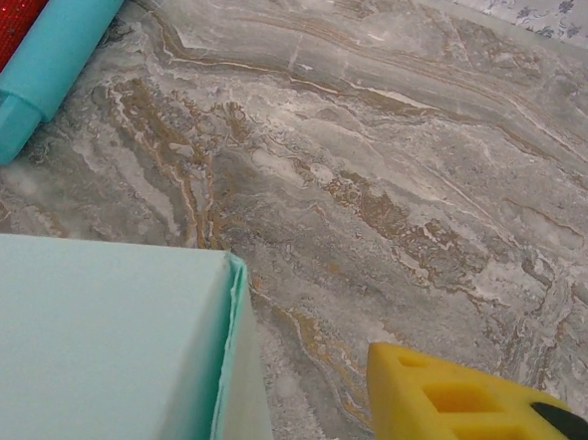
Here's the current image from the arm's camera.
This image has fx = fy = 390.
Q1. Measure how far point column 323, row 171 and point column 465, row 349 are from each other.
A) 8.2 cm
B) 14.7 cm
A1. B

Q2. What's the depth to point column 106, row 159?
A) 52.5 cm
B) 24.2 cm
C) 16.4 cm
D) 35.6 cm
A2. B

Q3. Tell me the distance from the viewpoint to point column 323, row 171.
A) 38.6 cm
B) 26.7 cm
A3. B

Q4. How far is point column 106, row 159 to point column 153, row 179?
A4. 3.2 cm

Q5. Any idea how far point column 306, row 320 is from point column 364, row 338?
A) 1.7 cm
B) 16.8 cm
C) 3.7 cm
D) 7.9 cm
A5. C

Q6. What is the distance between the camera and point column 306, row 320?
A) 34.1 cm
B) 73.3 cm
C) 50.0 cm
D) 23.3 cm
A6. D

